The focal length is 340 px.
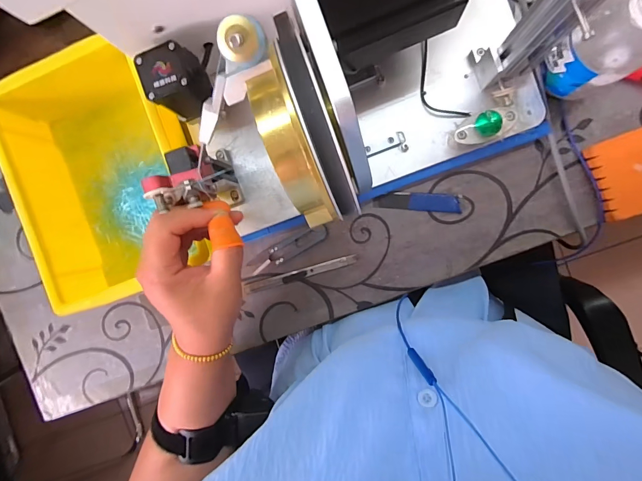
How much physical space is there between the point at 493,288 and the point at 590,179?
7.04 inches

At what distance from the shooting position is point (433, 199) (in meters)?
0.369

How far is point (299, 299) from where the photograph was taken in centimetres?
39.5

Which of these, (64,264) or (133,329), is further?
(133,329)

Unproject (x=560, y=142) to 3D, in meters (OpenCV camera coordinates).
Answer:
(0.249, -0.102, 0.352)

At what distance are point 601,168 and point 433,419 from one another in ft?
0.994

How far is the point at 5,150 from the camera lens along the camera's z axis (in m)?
0.361

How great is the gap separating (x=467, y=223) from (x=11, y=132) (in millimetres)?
509

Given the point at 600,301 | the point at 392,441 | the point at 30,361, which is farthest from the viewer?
the point at 30,361

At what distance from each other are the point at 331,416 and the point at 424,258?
0.664 feet

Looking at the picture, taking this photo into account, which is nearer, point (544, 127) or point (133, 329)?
point (544, 127)

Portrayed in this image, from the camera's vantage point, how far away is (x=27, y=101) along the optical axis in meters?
0.383

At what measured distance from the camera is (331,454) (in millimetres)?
223

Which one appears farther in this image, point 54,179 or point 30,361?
point 30,361

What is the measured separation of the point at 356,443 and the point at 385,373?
5.2 cm

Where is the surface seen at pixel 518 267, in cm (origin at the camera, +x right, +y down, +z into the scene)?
(27.1, 3.7, 46.4)

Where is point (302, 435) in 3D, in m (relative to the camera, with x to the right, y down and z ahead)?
(-0.013, 0.135, 0.235)

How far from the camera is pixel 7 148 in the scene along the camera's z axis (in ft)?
1.189

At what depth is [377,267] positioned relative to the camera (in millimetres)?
383

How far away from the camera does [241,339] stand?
41.2 cm

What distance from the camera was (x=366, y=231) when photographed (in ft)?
1.256

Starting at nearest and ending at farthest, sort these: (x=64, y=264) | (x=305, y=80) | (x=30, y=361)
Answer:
(x=305, y=80) → (x=64, y=264) → (x=30, y=361)

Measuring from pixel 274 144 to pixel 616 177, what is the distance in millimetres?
352
